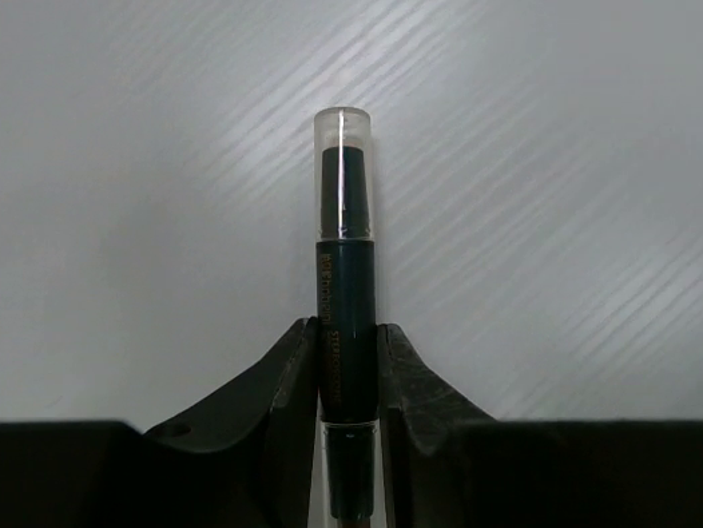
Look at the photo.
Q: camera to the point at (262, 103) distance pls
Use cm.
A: 17.2cm
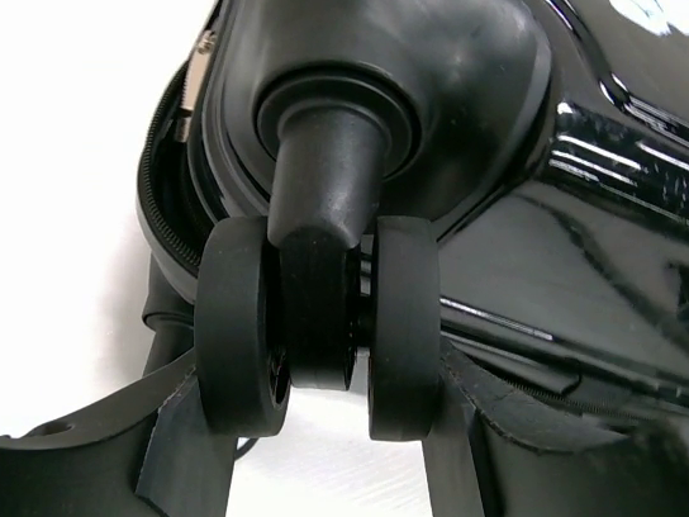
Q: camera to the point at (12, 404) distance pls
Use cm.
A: 24.1cm
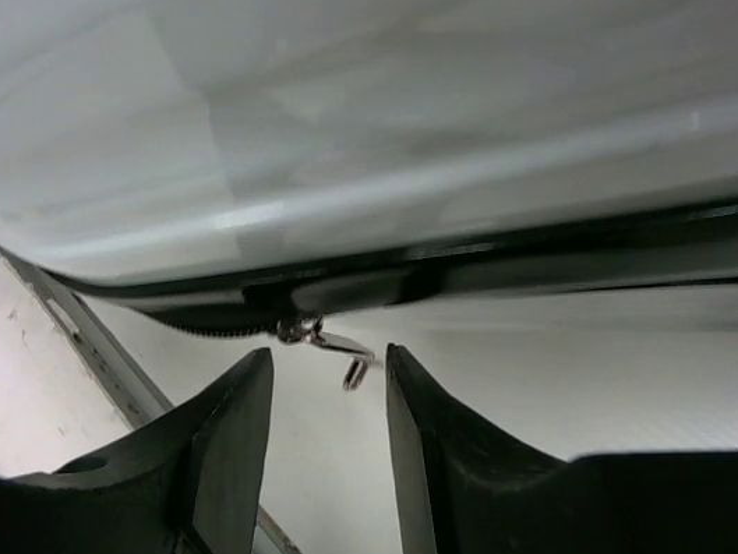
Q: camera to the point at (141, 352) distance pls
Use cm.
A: 28.7cm
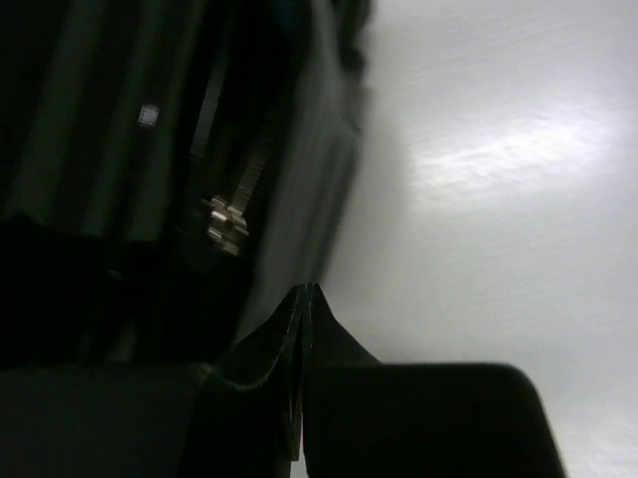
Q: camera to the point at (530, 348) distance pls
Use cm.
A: 19.4cm
